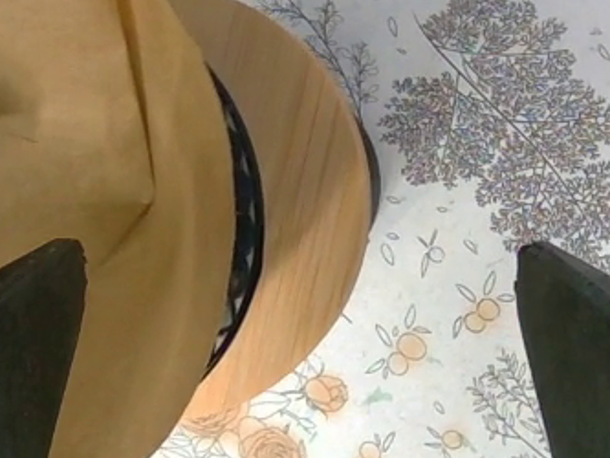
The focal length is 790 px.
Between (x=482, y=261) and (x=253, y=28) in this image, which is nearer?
(x=253, y=28)

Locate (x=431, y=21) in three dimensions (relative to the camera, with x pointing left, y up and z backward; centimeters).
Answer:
(-5.4, 8.9, -33.4)

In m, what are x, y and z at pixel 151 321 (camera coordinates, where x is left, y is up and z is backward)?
(0.030, -0.017, -0.154)

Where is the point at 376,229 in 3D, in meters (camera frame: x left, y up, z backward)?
(-0.031, 0.000, -0.348)

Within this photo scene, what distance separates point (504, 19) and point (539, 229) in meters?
0.090

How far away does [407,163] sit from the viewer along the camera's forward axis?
1.123 ft

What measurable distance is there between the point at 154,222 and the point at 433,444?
0.234 meters

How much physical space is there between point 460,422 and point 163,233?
0.231 metres

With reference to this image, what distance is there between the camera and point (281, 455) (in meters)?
0.368

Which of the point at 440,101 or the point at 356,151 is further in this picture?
the point at 440,101

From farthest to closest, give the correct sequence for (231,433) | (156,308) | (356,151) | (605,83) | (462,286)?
1. (231,433)
2. (462,286)
3. (605,83)
4. (356,151)
5. (156,308)

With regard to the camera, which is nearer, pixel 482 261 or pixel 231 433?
pixel 482 261

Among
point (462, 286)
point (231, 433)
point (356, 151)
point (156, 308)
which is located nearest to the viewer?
point (156, 308)

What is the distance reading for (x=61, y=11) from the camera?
0.150 m

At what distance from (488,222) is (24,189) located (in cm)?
22.3

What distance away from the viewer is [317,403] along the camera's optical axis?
36.1 centimetres

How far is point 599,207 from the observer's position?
326mm

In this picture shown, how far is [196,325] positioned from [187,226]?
0.063 ft

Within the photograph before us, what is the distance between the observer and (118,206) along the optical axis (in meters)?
0.155

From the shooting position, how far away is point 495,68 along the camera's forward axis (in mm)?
330

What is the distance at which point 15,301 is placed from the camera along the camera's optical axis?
0.382 feet

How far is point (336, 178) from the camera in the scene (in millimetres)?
204

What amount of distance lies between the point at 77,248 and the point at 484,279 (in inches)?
8.94
